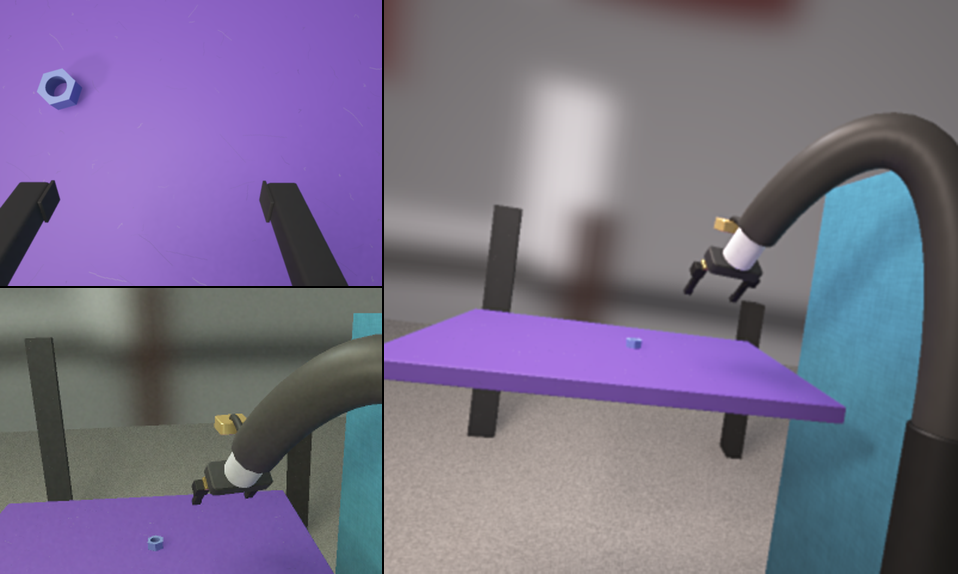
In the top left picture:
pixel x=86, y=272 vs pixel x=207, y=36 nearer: Pixel x=86, y=272.
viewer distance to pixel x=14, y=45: 30 cm.
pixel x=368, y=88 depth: 28 cm.
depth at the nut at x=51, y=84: 28 cm.
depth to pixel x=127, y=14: 30 cm.
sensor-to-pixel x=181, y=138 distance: 28 cm.
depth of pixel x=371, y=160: 27 cm.
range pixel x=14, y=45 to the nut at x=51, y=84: 7 cm.
